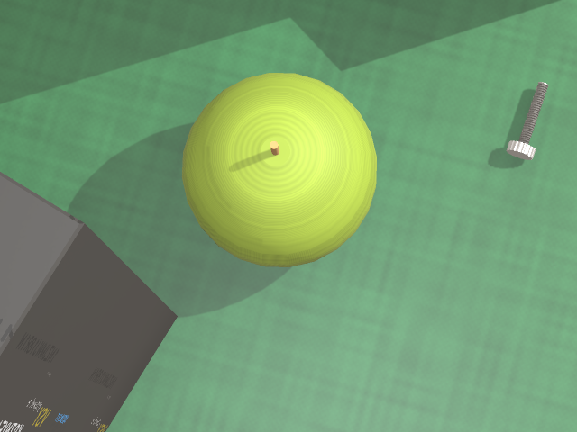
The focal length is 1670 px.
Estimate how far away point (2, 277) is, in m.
0.380
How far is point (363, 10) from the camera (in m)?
0.598
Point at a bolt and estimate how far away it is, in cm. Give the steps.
Location: (528, 126)
Edge pixels: (518, 157), (543, 83)
Apparent size = √((543 - 518)² + (157 - 83)²) = 78 px
Actual size ≈ 2.8 cm
Depth = focal length × actual size / apparent size = 1670 × 2.8 / 78 = 59.9 cm
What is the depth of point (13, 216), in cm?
38.2
